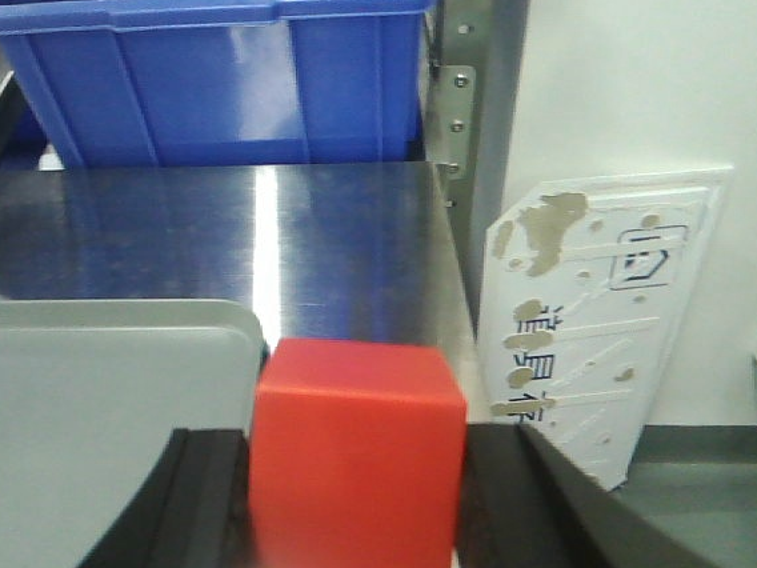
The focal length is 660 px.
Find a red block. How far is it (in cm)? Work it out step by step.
Position in the image: (360, 422)
Opposite edges: (250, 456), (460, 475)
Size in pixels = √((460 - 250)² + (475 - 456)²) = 211 px
Actual size ≈ 3.2 cm
Distance from the camera = focal length × actual size / size in pixels = 660 × 3.2 / 211 = 10.0 cm
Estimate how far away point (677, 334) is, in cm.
98.9
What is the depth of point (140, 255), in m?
0.479
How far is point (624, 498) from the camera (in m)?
1.221
